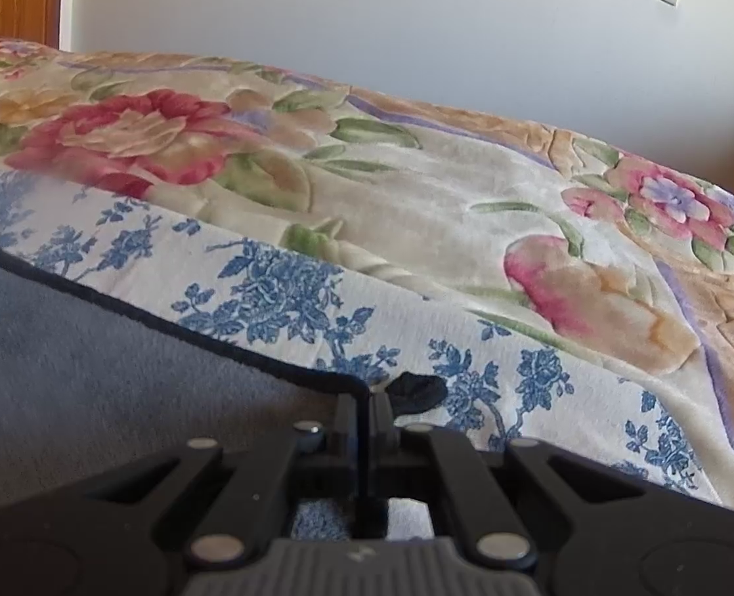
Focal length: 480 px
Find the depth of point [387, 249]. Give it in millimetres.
Approx. 301 mm
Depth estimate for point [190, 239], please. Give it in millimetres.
Approx. 230 mm
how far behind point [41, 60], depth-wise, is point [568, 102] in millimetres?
Approx. 529 mm
